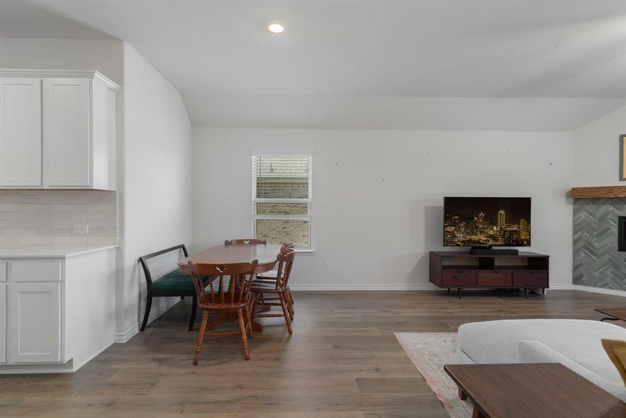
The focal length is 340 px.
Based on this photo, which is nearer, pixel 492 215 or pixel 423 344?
pixel 423 344

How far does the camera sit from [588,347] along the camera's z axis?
194 centimetres

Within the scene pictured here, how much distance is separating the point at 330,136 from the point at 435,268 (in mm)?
2592

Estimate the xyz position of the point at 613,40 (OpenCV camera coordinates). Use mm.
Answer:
(2856, -1601, 3188)

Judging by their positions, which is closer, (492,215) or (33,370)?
(33,370)

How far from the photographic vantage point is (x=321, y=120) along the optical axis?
513 centimetres

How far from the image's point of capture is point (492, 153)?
17.8 ft

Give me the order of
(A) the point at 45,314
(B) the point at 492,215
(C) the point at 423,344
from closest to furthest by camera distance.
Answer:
(A) the point at 45,314 < (C) the point at 423,344 < (B) the point at 492,215

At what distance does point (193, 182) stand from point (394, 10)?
12.5ft

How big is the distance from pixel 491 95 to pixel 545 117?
121cm

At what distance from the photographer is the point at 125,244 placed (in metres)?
3.22

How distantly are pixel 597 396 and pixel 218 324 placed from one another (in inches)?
127

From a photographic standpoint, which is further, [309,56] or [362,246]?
[362,246]

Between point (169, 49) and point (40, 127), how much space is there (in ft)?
4.50

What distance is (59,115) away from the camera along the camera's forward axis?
9.43 feet

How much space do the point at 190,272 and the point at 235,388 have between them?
101cm

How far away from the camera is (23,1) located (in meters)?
2.66

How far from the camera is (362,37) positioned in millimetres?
3156

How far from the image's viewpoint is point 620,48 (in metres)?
3.37

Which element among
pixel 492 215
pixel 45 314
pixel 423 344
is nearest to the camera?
pixel 45 314

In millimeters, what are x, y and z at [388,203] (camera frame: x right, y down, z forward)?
(1209, -95, 5379)

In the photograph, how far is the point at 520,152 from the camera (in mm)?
5426

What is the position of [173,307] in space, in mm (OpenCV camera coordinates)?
(-1811, 1278, 4359)
